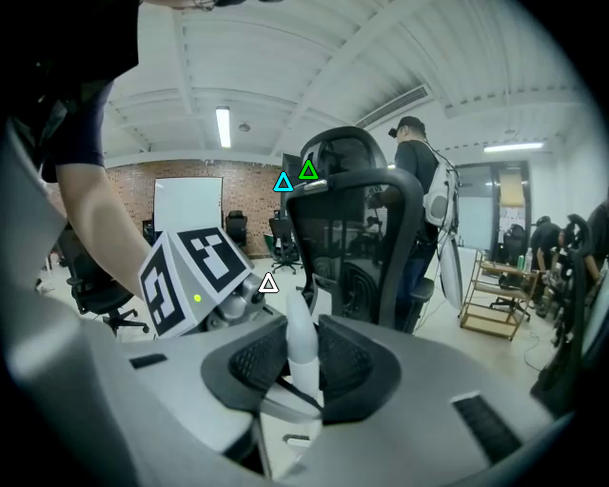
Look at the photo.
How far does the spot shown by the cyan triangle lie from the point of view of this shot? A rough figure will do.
5ft.

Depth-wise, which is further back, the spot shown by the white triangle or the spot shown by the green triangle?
The spot shown by the white triangle.

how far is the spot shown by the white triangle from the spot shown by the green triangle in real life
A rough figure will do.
7ft.

